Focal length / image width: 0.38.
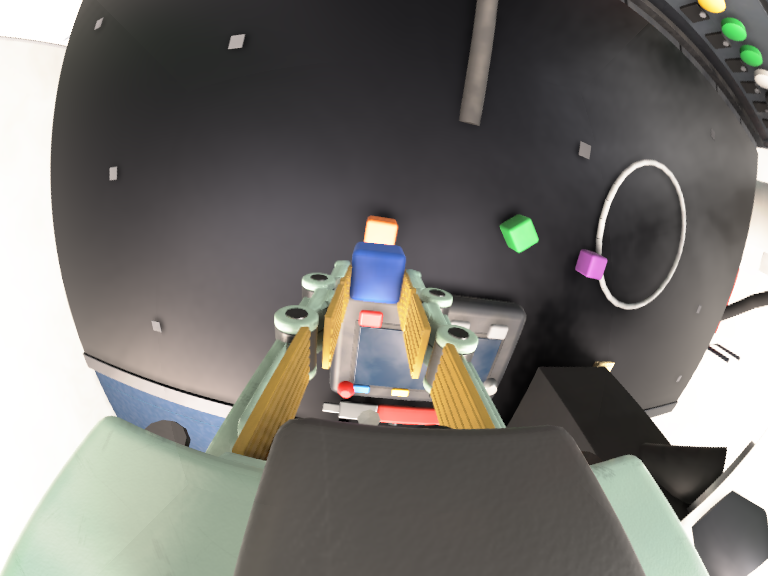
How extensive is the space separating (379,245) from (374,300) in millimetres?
46

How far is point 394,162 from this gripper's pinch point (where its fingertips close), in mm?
238

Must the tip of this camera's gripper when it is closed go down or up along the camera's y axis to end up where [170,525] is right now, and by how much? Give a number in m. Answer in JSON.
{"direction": "down", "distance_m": 0.025}

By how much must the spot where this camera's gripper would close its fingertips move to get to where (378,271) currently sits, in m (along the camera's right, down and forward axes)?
(0.002, -0.018, 0.007)

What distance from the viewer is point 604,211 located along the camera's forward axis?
0.379 meters

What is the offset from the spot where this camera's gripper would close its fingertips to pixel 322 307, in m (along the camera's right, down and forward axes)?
(-0.026, 0.004, -0.057)

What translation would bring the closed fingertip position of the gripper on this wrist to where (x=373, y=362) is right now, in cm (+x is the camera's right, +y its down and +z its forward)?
(-1.0, 10.6, 22.4)

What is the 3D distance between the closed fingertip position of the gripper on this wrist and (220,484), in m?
0.177

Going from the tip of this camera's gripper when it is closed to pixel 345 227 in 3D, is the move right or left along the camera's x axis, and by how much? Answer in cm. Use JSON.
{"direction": "left", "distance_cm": 4.8}

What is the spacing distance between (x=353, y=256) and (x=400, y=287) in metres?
0.042

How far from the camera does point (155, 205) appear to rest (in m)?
0.370

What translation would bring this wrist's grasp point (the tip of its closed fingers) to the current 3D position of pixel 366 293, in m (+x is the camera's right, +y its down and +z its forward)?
(-0.007, -0.002, 0.012)

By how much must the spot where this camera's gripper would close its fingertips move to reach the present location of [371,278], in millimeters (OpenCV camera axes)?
(-3, -13, 9)

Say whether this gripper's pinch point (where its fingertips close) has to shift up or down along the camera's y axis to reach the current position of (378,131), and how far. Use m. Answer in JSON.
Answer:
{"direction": "up", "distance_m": 0.215}

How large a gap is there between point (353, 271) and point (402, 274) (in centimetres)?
3.6

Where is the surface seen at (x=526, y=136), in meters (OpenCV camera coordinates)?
(0.208, -0.221, 0.348)

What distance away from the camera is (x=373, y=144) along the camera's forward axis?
355mm

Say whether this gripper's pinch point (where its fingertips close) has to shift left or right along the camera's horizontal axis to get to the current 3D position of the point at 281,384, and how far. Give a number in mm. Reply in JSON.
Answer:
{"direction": "left", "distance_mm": 28}

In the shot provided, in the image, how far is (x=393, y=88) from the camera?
1.065ft

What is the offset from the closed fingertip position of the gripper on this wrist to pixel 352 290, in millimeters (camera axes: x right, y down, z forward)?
(-18, -4, 12)
